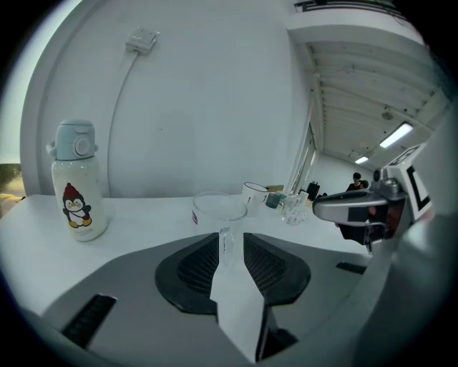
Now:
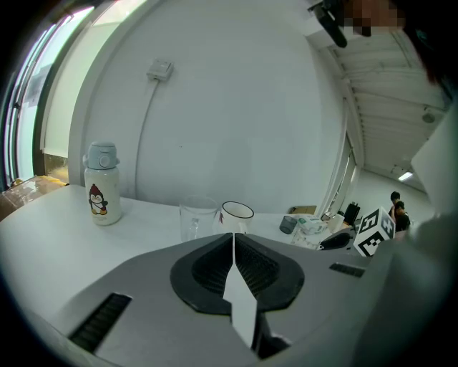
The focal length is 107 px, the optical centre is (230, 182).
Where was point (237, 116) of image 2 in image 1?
[220, 100]
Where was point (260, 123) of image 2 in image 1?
[240, 109]
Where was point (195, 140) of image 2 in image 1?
[177, 124]
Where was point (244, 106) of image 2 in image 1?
[226, 91]
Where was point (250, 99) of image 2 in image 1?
[231, 84]
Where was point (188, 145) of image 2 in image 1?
[169, 130]
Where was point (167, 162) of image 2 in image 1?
[145, 150]
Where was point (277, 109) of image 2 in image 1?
[254, 96]
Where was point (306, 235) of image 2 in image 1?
[290, 207]
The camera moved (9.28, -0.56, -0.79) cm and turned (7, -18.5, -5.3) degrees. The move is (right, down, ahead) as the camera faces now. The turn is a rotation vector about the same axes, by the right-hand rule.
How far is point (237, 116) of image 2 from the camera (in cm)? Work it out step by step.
Match in image 1: (220, 100)
Lens distortion: too large to triangulate
Depth by eye ≈ 46.0 cm
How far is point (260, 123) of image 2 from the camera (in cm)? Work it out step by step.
Match in image 1: (240, 109)
Lens distortion: too large to triangulate
Depth by eye ≈ 51.4 cm
